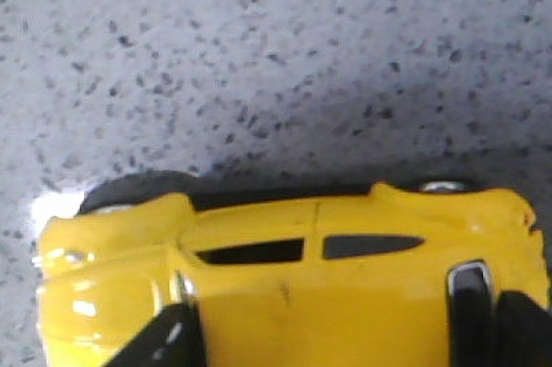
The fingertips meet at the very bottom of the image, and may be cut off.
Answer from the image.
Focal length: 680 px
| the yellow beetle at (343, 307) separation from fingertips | 9 millimeters |
